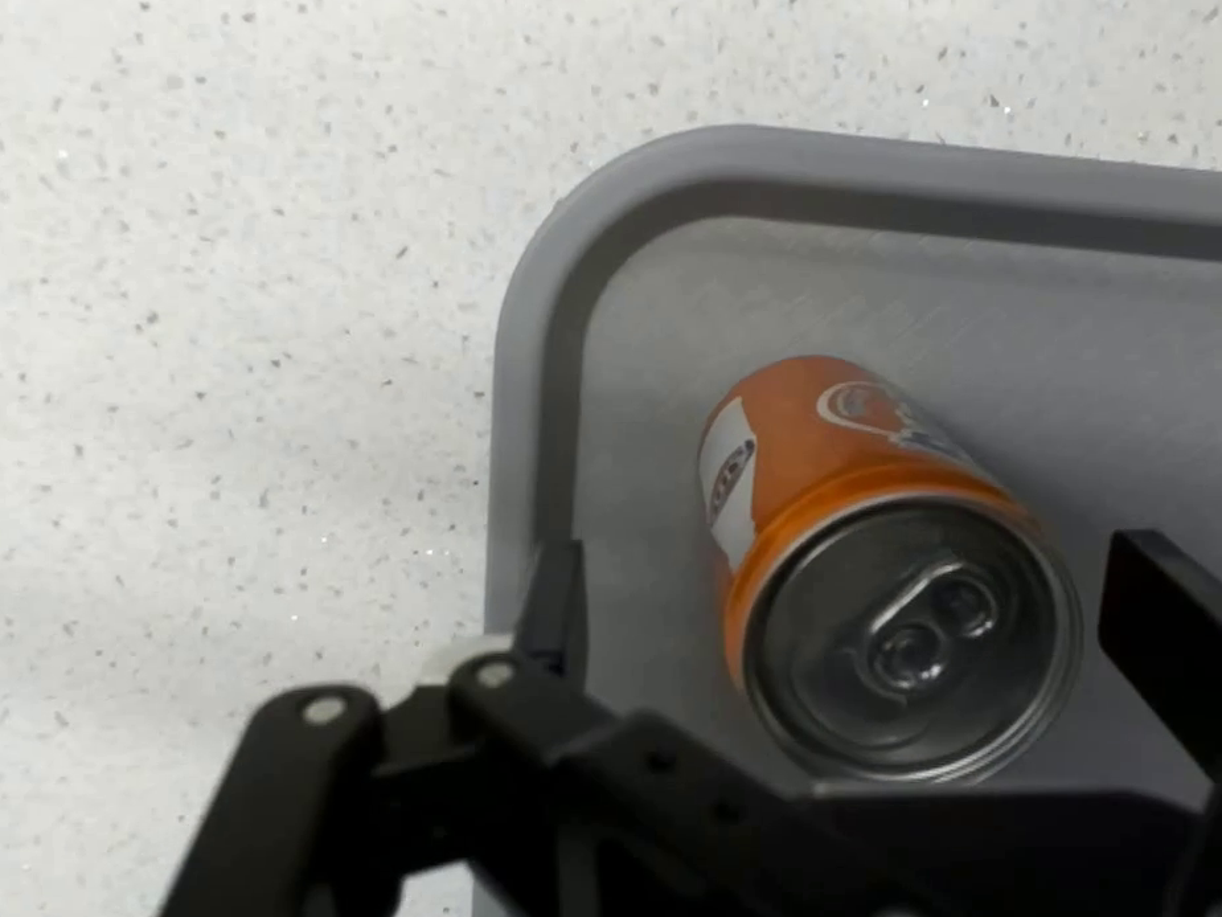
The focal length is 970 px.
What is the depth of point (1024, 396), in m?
0.248
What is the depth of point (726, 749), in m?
0.277
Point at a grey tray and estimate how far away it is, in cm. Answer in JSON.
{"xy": [1198, 342], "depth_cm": 24.5}
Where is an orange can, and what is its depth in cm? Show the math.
Location: (898, 600)
Edge pixels: (749, 698), (980, 467)
Span in the image = sqrt((980 - 749)^2 + (698 - 467)^2) = 327 px
True span: about 5.1 cm
Distance = focal length * true span / span in the image = 970 * 5.1 / 327 = 15.1 cm
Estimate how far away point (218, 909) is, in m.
0.078
